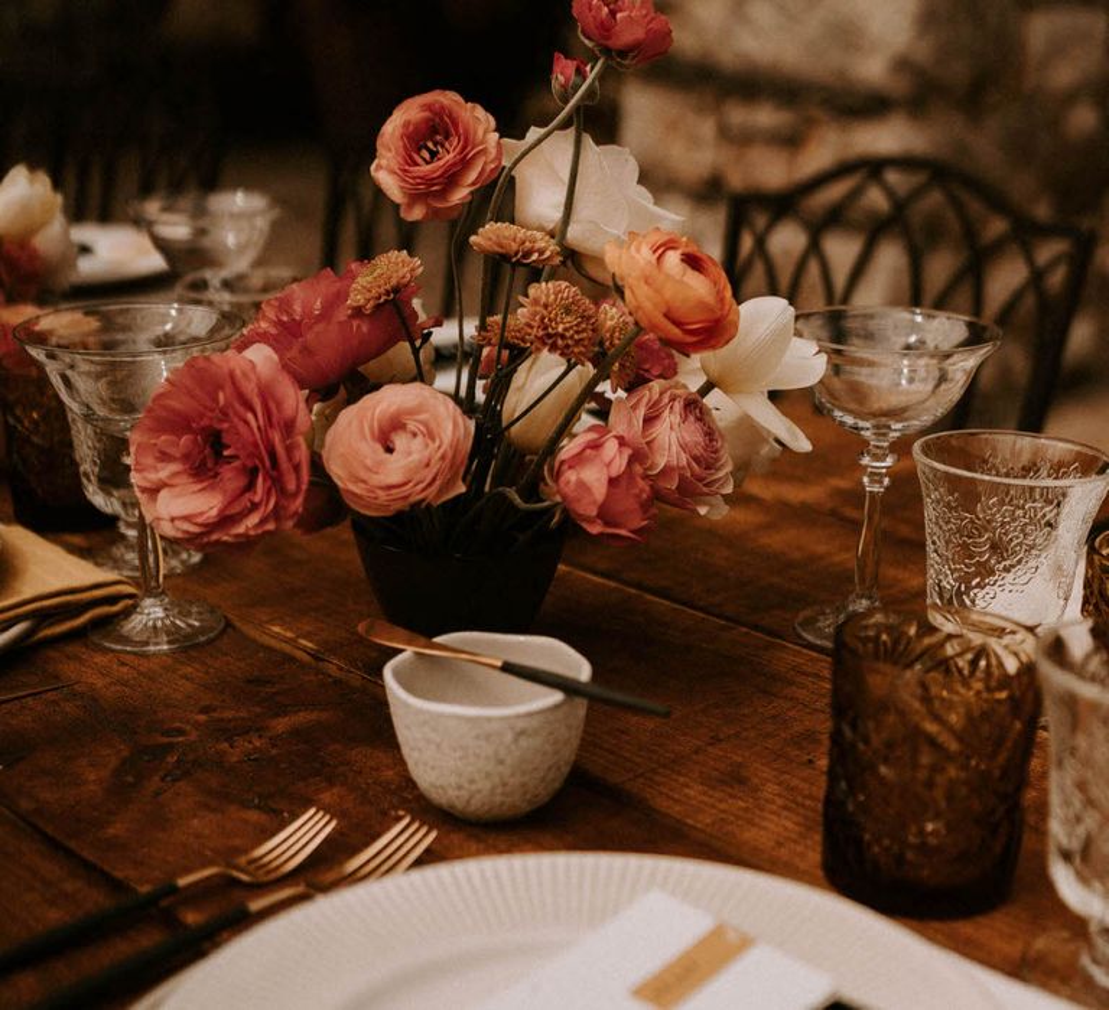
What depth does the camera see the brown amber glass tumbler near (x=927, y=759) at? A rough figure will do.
732 mm.
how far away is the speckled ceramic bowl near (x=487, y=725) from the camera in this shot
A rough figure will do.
774 mm.
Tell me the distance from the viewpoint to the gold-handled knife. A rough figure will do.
800 mm.
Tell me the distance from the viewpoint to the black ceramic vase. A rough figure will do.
908 mm.
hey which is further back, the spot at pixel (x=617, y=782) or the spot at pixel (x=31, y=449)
The spot at pixel (x=31, y=449).
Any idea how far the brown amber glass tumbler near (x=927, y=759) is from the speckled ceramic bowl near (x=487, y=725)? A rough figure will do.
159 mm.
